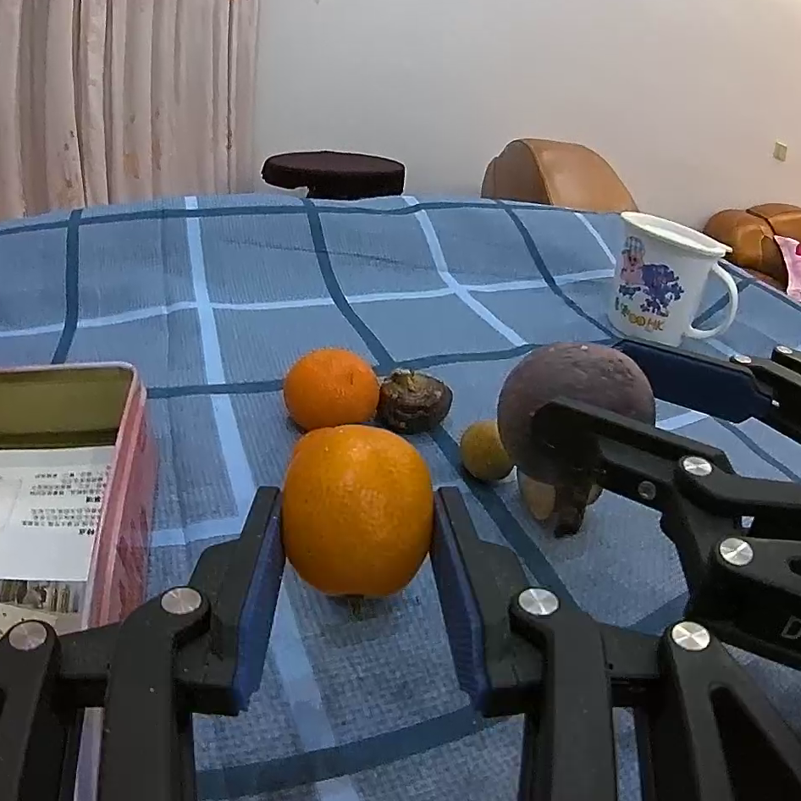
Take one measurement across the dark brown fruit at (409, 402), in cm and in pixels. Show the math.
Actual size ≈ 3.7 cm
Edges: (379, 398), (451, 408)
Apparent size = √((451 − 379)² + (408 − 398)²) = 73 px
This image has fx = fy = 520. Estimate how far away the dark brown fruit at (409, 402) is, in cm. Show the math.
Depth = focal length × actual size ÷ apparent size = 520 × 3.7 ÷ 73 = 26.4 cm
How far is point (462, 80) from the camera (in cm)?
224.4
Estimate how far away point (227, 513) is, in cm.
20.8
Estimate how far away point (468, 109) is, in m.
2.314
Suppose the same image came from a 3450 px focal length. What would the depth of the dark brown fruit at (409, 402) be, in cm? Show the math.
Depth = focal length × actual size ÷ apparent size = 3450 × 3.7 ÷ 73 = 174.9 cm
